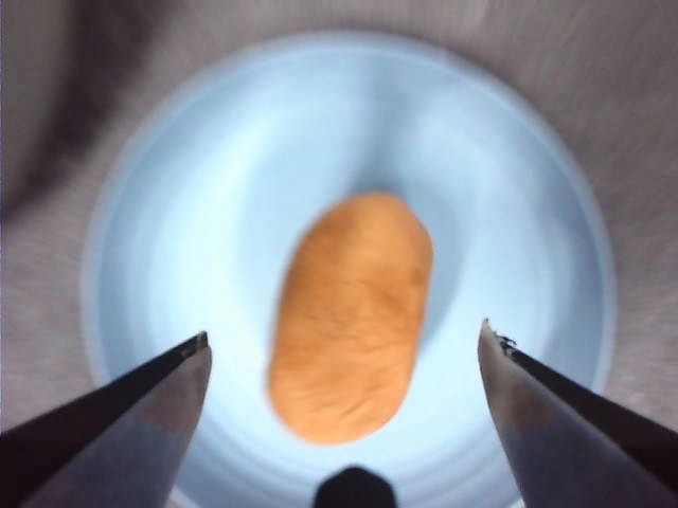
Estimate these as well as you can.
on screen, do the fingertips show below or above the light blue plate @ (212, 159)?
below
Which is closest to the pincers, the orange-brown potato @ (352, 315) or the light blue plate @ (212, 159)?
the orange-brown potato
